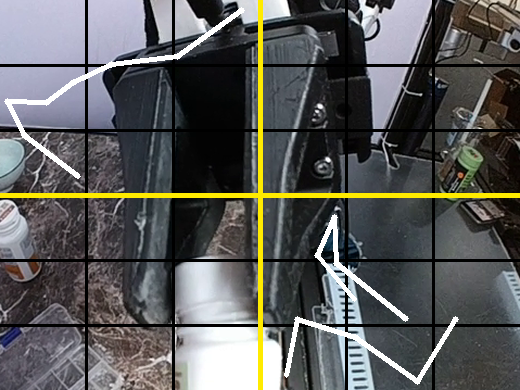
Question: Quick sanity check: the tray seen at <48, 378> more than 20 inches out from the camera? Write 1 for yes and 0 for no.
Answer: 0

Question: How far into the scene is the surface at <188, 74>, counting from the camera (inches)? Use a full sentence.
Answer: Along the camera's viewing axis, the surface at <188, 74> is 4.7 inches out.

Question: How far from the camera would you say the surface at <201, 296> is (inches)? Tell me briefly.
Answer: The surface at <201, 296> is at a depth of 3.4 inches.

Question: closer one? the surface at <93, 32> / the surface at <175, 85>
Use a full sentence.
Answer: Of the two, the surface at <93, 32> and the surface at <175, 85>, the one nearest the camera is the surface at <175, 85>.

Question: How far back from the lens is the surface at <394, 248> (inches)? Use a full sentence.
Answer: Seen from the camera, the surface at <394, 248> lies at a depth of 22.8 inches.

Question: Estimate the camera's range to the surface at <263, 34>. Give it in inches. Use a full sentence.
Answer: The distance between the lens and the surface at <263, 34> is 4.4 inches.

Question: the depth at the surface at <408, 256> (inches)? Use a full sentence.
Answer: The surface at <408, 256> has a depth from the camera of 22.5 inches.

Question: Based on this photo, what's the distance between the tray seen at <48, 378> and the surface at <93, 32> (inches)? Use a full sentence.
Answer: Between the tray seen at <48, 378> and the surface at <93, 32>, the distance is 22.9 inches.

